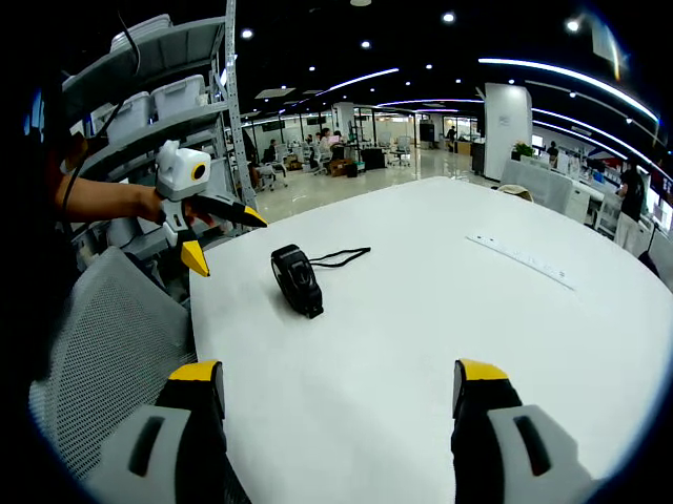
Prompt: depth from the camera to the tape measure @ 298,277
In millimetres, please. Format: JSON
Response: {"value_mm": 298}

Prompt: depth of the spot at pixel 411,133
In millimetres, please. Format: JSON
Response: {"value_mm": 5846}

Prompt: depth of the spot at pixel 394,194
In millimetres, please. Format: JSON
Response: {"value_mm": 791}

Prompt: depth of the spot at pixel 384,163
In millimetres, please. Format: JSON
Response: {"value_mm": 5268}

